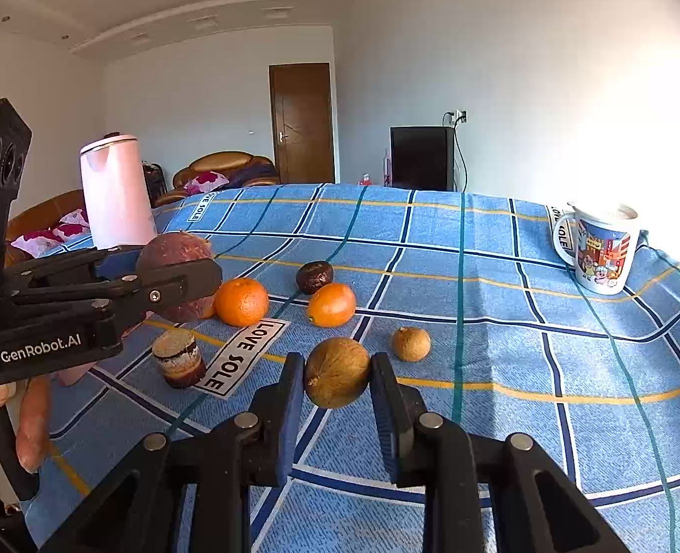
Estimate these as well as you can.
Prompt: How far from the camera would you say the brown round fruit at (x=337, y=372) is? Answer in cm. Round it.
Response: 11 cm

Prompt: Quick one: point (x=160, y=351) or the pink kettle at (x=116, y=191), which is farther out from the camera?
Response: the pink kettle at (x=116, y=191)

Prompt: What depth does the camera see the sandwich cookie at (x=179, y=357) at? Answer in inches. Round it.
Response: 7 in

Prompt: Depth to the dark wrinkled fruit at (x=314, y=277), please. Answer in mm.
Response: 290 mm

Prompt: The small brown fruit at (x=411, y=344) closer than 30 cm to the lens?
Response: yes

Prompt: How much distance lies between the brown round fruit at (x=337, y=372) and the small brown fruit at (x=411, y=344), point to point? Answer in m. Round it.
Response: 0.10 m

